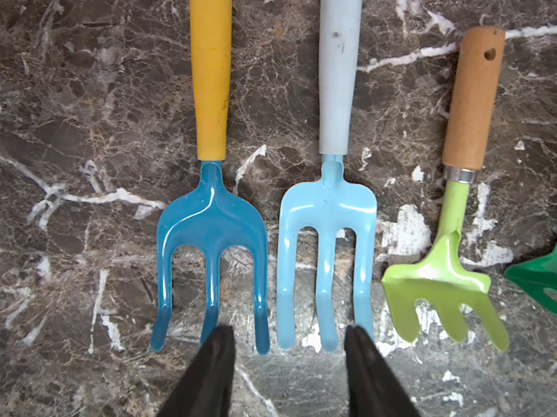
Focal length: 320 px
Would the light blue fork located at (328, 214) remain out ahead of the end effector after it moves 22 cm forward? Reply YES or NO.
NO.
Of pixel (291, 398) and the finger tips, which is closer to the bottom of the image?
Pixel (291, 398).
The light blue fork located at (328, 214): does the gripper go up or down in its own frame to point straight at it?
down
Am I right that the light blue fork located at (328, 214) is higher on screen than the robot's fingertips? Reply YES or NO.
YES.
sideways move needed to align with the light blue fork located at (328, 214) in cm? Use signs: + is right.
2.6
